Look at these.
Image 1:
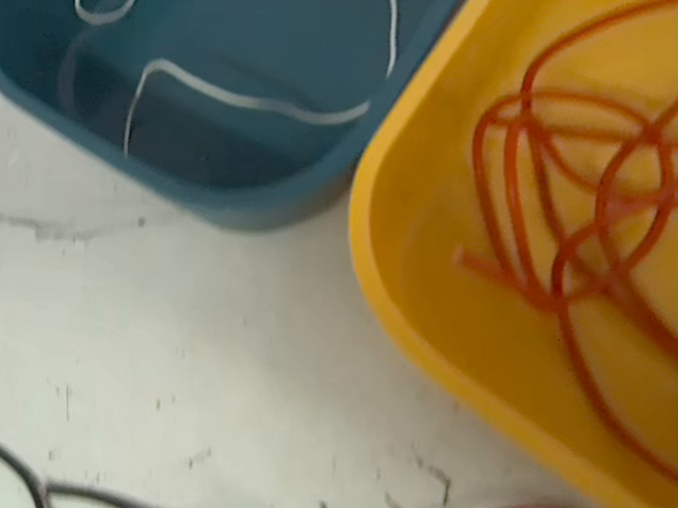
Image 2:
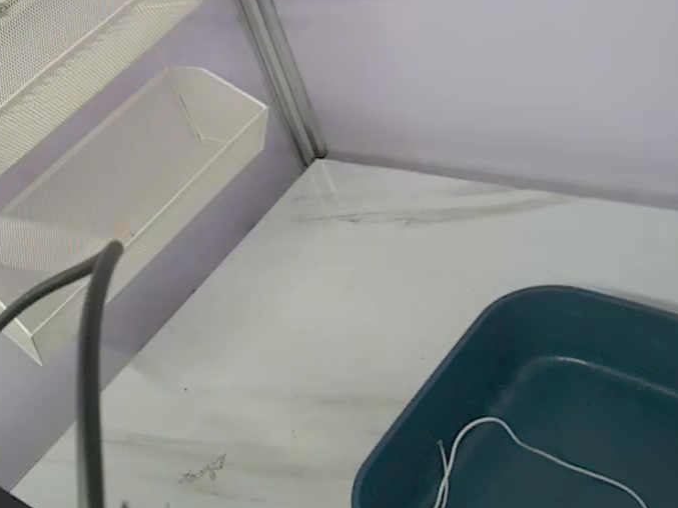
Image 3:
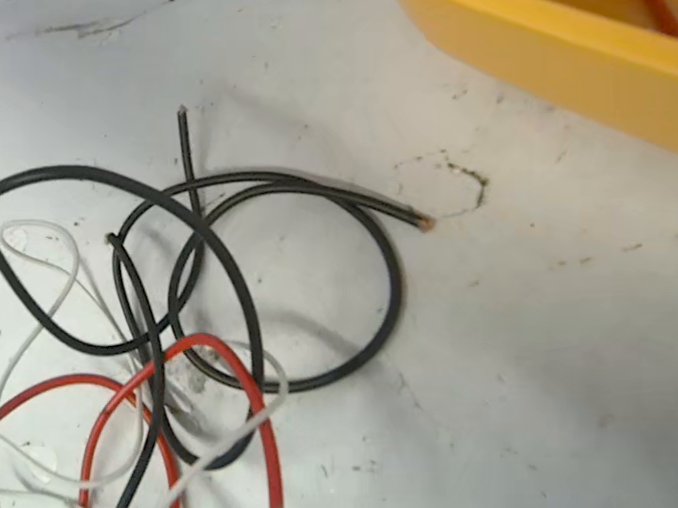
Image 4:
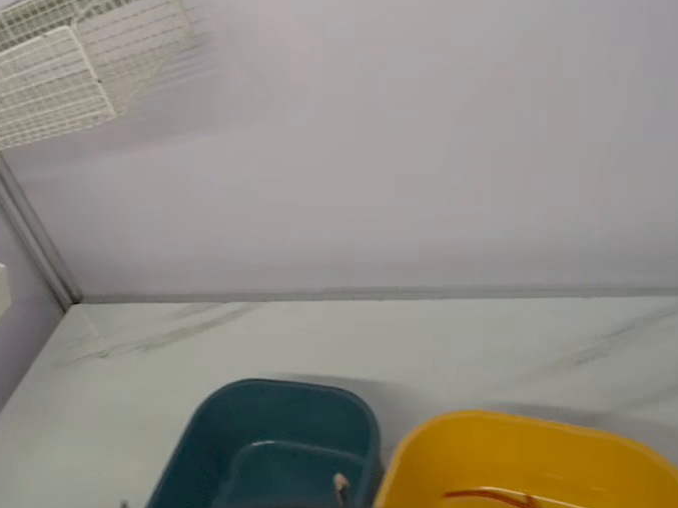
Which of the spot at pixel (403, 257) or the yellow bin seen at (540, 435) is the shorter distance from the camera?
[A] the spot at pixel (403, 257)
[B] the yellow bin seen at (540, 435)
[B]
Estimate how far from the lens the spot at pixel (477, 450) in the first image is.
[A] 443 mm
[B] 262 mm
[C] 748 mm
[B]
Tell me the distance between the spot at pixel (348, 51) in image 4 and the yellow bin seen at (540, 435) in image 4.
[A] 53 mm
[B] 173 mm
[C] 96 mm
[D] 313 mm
[D]
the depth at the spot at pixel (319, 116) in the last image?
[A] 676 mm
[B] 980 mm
[A]
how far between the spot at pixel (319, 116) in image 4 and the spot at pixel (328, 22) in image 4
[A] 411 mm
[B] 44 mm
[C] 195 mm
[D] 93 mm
[D]
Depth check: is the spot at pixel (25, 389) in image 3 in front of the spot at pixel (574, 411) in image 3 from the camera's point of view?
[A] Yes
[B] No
[B]
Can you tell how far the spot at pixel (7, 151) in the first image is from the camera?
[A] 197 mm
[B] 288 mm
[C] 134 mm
[B]
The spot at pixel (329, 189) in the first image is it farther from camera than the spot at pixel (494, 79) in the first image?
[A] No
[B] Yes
[A]
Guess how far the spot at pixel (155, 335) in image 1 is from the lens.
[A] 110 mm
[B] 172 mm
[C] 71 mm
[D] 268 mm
[D]
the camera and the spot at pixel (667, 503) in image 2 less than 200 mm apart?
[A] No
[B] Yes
[A]
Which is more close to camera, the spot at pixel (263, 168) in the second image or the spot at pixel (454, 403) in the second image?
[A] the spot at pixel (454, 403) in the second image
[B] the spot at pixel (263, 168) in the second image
[A]
